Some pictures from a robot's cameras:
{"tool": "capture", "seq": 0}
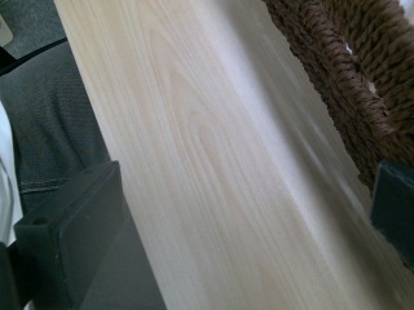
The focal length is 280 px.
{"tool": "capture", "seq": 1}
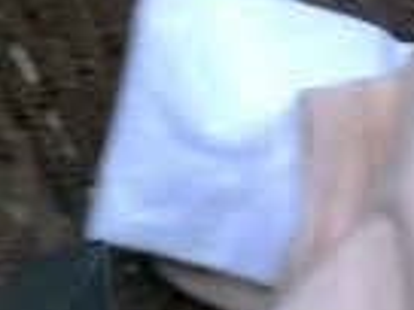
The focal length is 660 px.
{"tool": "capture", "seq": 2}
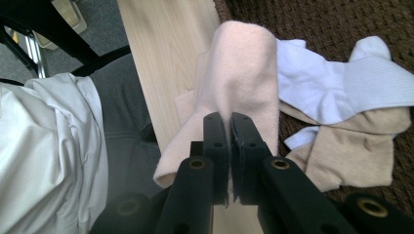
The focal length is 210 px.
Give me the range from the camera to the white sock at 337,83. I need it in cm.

about 26.9 centimetres

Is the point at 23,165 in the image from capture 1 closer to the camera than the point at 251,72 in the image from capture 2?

nope

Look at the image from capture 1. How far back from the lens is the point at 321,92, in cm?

about 16.5 centimetres

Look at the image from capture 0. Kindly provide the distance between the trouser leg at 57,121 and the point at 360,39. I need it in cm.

about 31.6 centimetres

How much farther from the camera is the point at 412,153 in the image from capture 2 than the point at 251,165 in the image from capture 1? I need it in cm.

7.4 centimetres

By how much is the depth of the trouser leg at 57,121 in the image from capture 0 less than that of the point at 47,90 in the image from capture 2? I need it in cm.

8.8 centimetres

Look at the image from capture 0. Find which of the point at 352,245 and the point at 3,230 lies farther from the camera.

the point at 3,230

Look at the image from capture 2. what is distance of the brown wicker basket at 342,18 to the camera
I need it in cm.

about 29.5 centimetres

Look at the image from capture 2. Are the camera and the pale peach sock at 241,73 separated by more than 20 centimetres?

nope

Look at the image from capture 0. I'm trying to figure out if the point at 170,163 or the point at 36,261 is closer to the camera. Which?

the point at 36,261

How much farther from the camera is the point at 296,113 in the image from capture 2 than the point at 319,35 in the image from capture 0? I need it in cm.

14.0 centimetres

